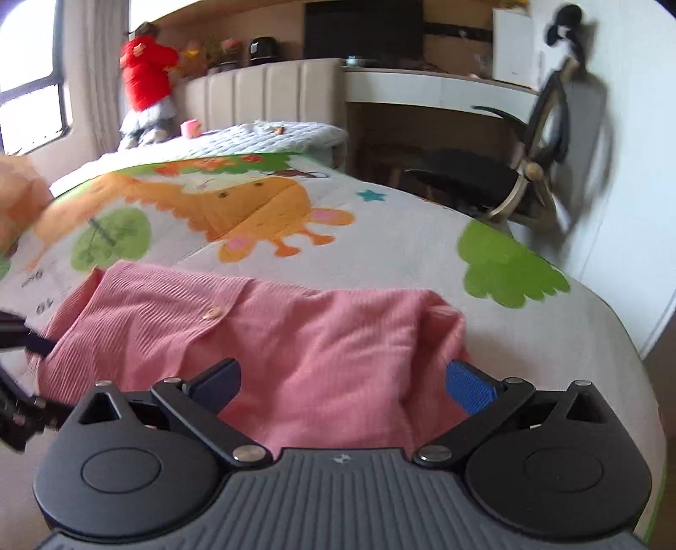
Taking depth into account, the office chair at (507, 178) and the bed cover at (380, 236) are 80.9 cm apart.
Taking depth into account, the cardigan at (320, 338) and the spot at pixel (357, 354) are 2.9 cm apart.
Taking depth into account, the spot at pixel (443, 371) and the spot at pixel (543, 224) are 88.9 cm apart.
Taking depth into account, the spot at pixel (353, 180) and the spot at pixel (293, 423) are 43.6 cm apart.
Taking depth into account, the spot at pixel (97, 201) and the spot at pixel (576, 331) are 70.1 cm apart.
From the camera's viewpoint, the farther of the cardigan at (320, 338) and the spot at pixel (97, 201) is the spot at pixel (97, 201).
